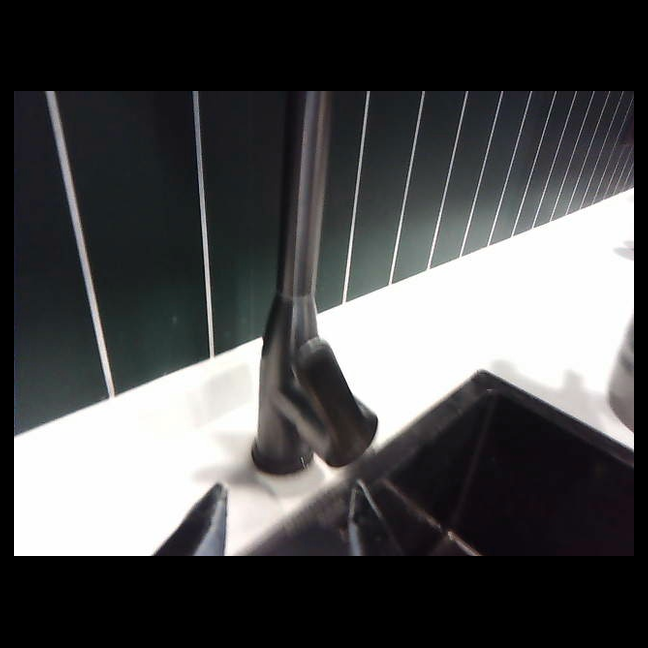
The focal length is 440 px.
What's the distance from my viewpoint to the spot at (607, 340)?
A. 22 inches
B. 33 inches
A.
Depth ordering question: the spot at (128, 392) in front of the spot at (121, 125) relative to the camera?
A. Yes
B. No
B.
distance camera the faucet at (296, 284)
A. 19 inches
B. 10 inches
B.
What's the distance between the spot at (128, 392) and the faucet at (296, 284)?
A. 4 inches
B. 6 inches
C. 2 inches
B.
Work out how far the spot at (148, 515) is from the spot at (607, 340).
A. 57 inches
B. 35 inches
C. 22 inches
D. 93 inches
C.
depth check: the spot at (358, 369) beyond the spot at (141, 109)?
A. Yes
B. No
A.
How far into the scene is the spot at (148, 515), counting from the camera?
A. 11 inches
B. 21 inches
A.
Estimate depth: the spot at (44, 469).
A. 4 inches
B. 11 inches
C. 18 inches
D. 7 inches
B.
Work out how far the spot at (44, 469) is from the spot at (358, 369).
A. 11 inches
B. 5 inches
A.
